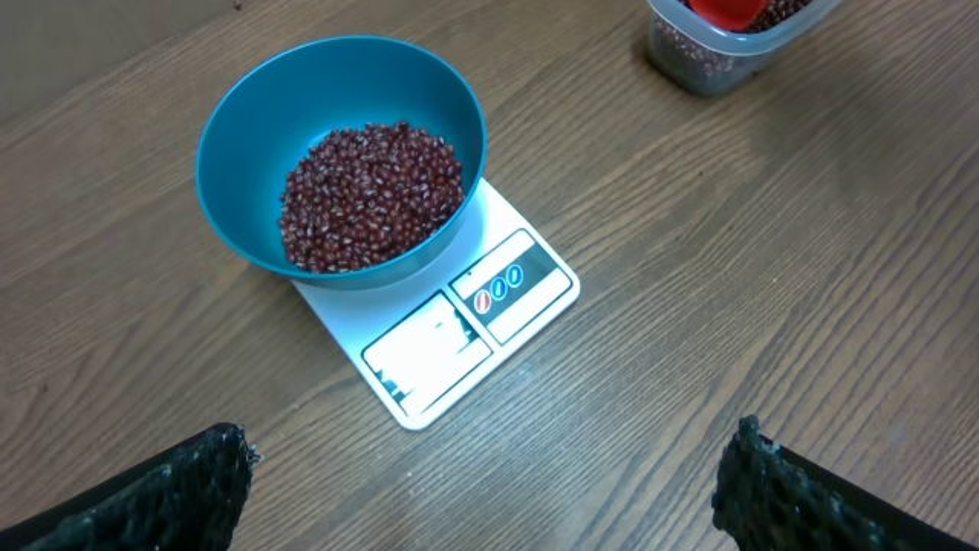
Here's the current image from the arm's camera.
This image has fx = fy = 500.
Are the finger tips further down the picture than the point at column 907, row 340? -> yes
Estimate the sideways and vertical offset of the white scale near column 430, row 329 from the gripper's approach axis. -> 3.9 cm to the left / 10.3 cm down
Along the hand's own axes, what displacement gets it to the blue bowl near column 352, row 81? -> 9.5 cm to the left / 4.3 cm up / 29.3 cm forward
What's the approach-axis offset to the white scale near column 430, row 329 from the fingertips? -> 20.8 cm
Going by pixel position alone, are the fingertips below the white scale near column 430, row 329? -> yes
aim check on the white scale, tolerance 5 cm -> no
